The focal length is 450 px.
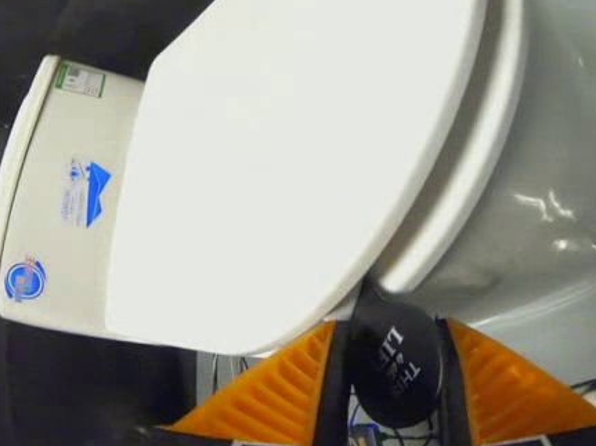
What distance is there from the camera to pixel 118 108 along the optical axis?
0.529 meters

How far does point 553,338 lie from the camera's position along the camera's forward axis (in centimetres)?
41.6

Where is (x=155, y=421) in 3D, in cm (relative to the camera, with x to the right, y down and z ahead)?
(-49.8, 76.2, 131.8)

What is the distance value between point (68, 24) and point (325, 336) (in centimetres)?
82.7

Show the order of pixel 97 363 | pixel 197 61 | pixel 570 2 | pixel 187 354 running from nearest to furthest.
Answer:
pixel 197 61
pixel 570 2
pixel 97 363
pixel 187 354

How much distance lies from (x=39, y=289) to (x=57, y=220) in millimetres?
91

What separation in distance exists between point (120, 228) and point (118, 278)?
2.50 inches

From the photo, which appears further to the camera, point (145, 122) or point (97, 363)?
point (97, 363)

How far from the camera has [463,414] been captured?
91 mm

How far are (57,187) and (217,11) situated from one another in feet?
0.950

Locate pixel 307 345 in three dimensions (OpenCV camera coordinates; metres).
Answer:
(0.002, 0.044, 0.138)

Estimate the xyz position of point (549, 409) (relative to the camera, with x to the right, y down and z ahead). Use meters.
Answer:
(0.053, 0.052, 0.085)

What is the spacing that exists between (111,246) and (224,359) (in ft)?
2.977

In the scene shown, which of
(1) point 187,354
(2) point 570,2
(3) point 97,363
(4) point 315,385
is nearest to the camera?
(4) point 315,385

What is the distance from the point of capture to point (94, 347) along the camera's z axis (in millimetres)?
1255

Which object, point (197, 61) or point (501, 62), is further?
point (197, 61)

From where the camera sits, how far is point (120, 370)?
50.98 inches

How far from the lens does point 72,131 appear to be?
0.495 m

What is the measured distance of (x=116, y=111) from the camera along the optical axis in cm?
52.7

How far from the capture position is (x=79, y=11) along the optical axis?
0.658m

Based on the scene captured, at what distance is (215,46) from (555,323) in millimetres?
451

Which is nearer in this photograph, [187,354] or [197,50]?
[197,50]

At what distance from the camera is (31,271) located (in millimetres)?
434
